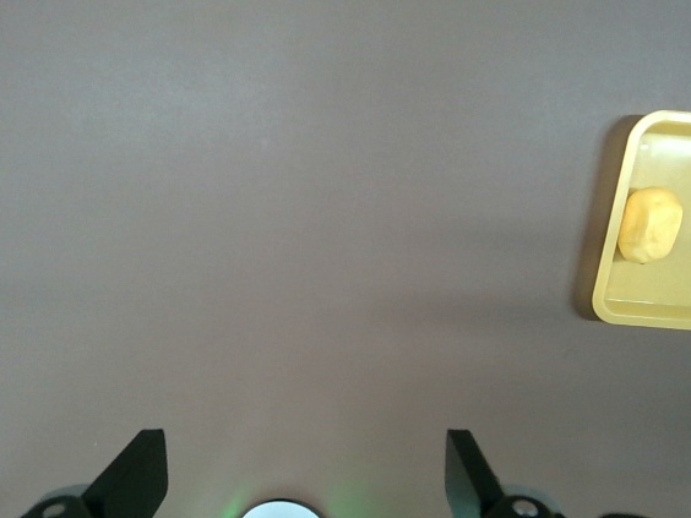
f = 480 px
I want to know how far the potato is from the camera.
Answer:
0.553m from the camera.
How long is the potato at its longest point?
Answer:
That's around 0.093m.
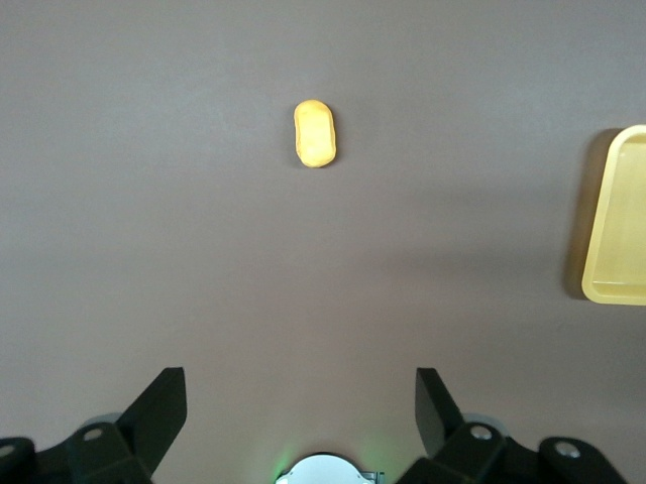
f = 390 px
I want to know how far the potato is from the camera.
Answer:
0.524m from the camera.
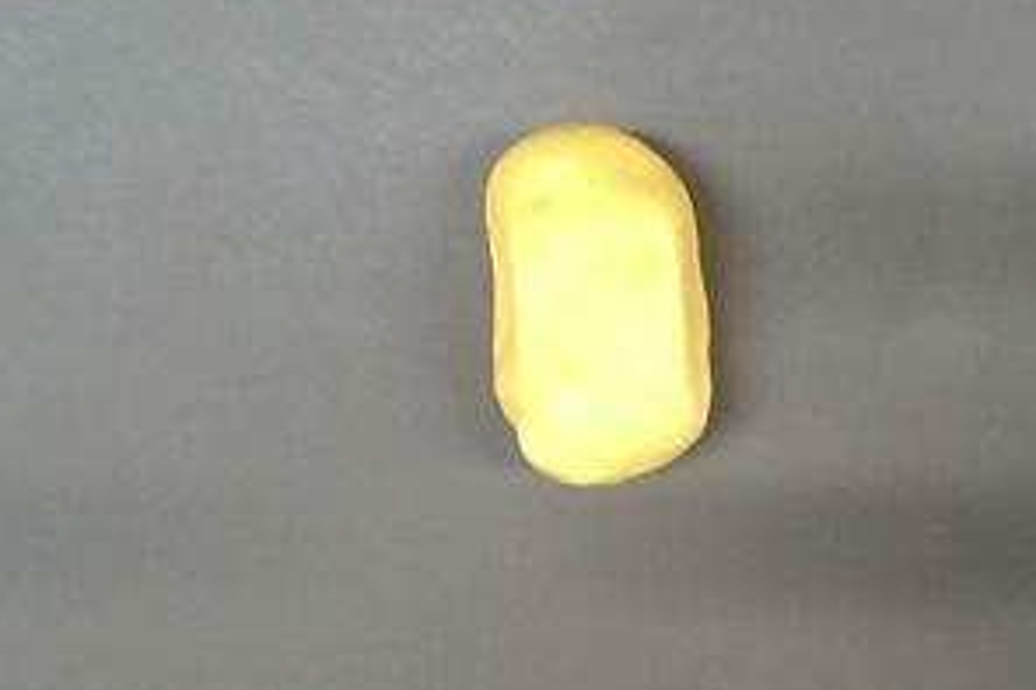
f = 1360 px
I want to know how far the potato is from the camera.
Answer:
0.315m from the camera.
